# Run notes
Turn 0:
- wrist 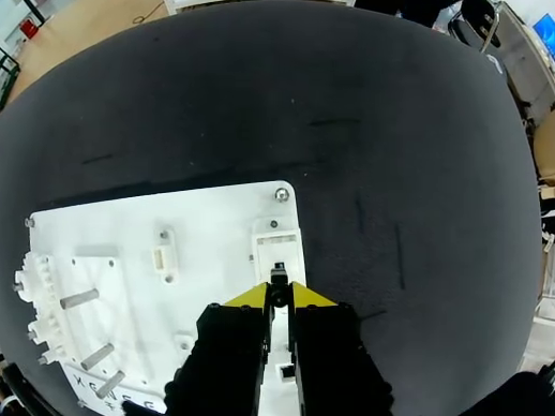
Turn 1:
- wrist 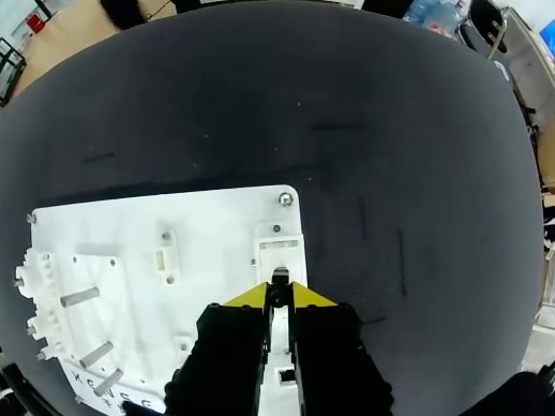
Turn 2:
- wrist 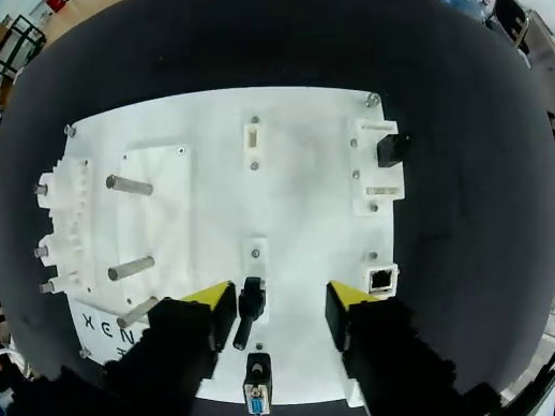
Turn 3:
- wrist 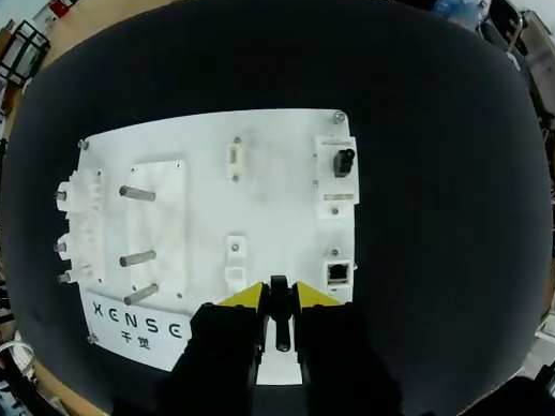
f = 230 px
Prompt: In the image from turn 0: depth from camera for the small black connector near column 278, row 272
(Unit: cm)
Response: 11.5 cm

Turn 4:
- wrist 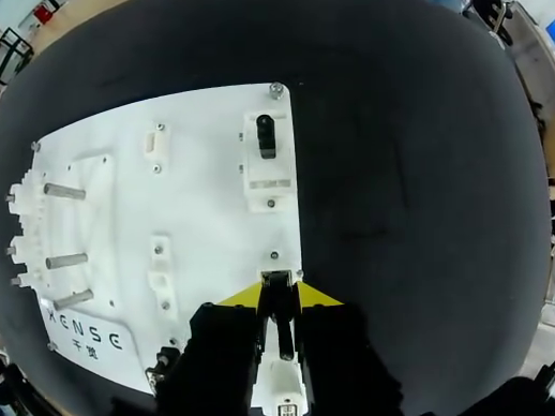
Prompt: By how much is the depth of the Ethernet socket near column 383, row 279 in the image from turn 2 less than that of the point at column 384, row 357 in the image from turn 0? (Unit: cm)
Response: 2.7 cm

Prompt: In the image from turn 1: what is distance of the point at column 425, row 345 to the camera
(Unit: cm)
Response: 15.2 cm

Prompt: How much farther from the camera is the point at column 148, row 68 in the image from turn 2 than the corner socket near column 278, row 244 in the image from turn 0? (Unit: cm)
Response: 2.8 cm

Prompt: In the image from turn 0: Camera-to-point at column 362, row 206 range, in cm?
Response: 16.3 cm

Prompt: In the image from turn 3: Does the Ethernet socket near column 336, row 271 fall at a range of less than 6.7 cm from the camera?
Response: no

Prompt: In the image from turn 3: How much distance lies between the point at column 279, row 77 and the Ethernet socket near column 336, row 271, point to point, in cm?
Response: 18.0 cm

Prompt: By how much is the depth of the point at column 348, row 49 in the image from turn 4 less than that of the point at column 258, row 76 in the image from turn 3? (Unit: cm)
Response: 3.3 cm

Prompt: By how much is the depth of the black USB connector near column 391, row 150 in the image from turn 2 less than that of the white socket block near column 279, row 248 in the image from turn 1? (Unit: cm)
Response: 2.7 cm

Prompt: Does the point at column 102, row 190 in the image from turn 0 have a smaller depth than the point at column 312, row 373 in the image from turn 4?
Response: no

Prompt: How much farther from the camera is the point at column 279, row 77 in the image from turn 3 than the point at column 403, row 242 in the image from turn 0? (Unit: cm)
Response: 2.9 cm

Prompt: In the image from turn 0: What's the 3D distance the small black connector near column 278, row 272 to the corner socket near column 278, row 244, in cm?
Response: 1.9 cm

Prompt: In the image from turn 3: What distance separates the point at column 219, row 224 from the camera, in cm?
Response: 17.8 cm

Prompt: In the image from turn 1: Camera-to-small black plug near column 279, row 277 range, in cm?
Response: 10.9 cm

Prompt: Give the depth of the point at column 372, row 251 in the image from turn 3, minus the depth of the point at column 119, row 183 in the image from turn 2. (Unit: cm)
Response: 7.8 cm

